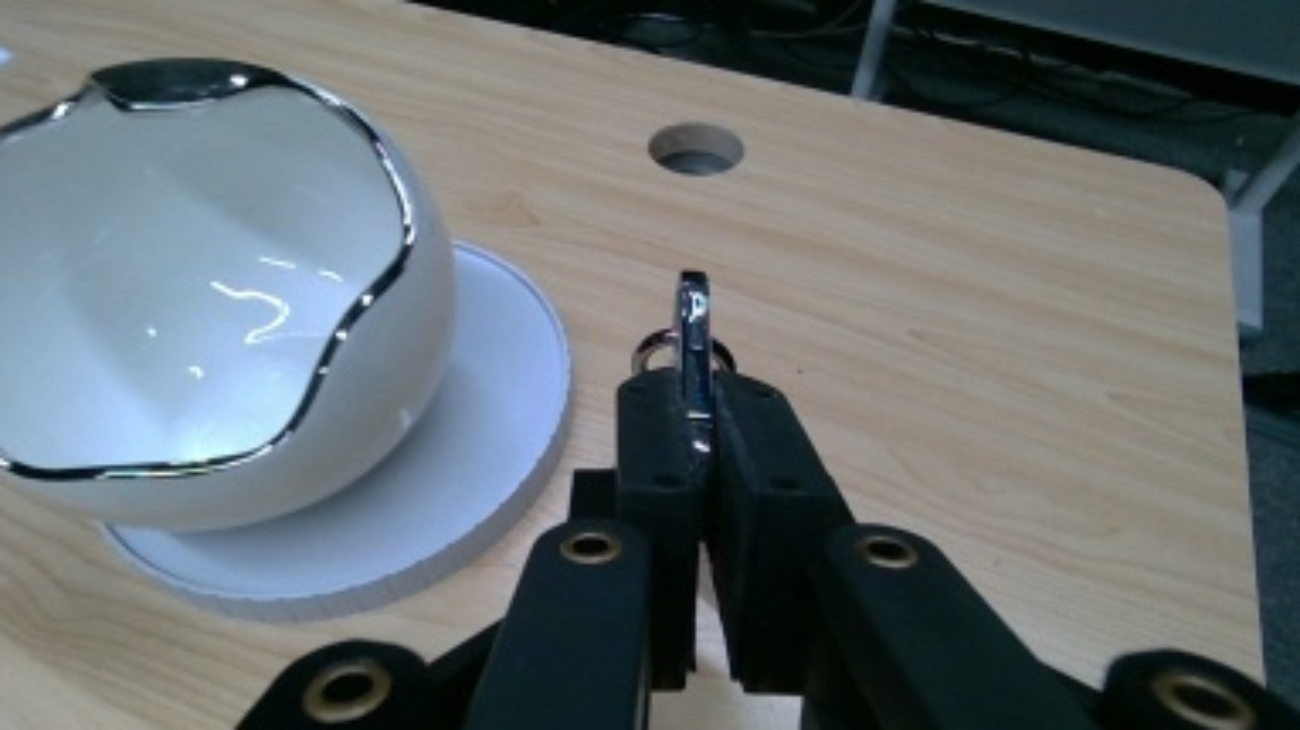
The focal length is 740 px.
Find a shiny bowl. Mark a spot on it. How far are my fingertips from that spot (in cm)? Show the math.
Where the fingertips would meet: pixel (691, 450), depth ≈ 11.2 cm
Shiny bowl: pixel (188, 263), depth ≈ 24.5 cm
Forward = object depth − fingertip depth = 24.5 − 11.2 = 13.3 cm
Right of the fingertips ≈ -15.8 cm
Down from the fingertips ≈ -5.5 cm
Straight-line distance = √(forward² + right² + down²) = √(13.3² + (-15.8)² + (-5.5)²) = 21.4 cm
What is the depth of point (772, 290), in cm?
31.4
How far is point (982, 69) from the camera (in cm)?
171.5
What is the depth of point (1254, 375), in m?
1.087
